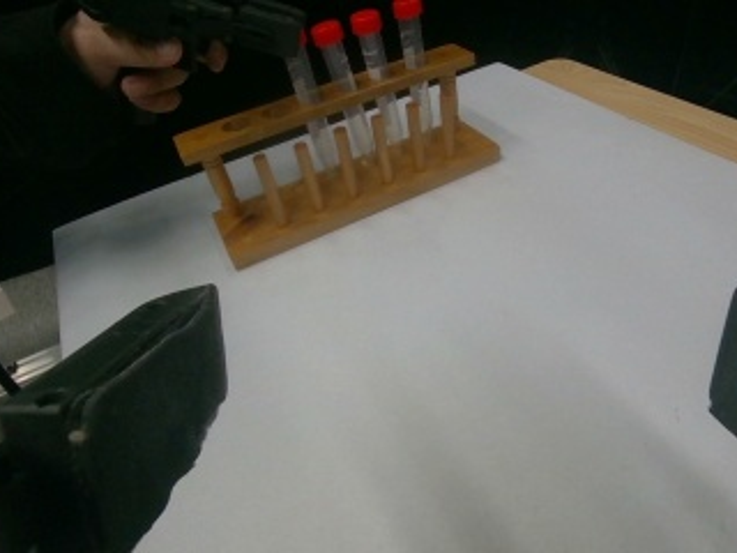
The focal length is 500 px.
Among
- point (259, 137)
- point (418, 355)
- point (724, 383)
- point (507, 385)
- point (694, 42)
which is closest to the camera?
point (724, 383)

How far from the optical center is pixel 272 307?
0.349m

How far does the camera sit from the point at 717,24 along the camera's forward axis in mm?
1181

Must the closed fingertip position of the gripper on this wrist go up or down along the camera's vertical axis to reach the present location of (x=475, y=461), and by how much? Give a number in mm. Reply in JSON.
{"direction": "down", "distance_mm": 84}

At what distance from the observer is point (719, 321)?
26.8 cm

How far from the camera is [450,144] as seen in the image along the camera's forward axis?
0.410m

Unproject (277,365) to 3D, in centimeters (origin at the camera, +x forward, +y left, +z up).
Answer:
(31.0, 5.4, -5.4)

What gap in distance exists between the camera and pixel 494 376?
274 millimetres

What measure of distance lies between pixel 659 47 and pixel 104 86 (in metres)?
1.432

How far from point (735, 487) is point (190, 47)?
0.397 m

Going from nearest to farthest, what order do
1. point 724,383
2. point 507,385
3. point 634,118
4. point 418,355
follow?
point 724,383
point 507,385
point 418,355
point 634,118

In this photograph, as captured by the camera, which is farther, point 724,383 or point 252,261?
point 252,261

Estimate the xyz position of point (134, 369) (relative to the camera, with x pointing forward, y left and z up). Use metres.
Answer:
(0.066, 0.029, -0.012)

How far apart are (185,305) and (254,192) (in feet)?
1.306

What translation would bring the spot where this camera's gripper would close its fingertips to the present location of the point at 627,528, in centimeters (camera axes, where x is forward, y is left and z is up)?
(9.3, -9.2, -10.2)

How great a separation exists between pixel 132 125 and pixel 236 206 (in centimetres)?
9.7

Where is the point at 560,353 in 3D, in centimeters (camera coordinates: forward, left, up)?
(27.5, -10.9, -4.4)

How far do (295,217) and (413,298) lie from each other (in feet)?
0.406

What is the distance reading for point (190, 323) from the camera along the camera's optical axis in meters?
0.078

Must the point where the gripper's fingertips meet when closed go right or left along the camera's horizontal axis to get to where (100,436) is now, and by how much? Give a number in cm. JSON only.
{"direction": "left", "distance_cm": 5.0}

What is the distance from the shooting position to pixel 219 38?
0.330 meters

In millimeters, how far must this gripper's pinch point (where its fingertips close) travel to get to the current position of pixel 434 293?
219

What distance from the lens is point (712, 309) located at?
10.82 inches

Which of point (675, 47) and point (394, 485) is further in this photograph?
point (675, 47)

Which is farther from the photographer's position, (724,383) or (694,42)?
(694,42)

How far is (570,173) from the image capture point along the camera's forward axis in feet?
1.307

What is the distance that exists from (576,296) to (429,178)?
0.530 feet
